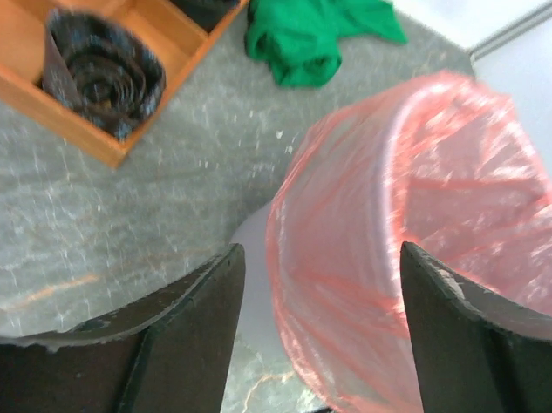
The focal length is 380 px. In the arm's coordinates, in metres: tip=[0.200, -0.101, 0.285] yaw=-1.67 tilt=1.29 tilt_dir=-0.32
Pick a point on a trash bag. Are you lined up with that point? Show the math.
Trash bag: pixel (465, 204)
Going straight down, the gripper lands at: (147, 300)
Error right in the picture ≈ 0.233 m
Error up in the picture ≈ 0.088 m
Picture right, in the arm's axes = (cos(yaw), sin(yaw)) = (cos(-1.67), sin(-1.67)) = (-0.099, -0.995)
Picture up, in the arm's axes = (-sin(yaw), cos(yaw)) = (0.995, -0.099)
Move = error right * picture right + error up * picture up = 0.233 * (-0.099, -0.995) + 0.088 * (0.995, -0.099) = (0.064, -0.241) m
Goal = tip + move = (0.200, -0.101) + (0.064, -0.241) = (0.264, -0.342) m
Distance to move = sqrt(0.064^2 + (-0.241)^2) = 0.249 m
Lined up (within 0.02 m)? 0.249 >= 0.02, so no
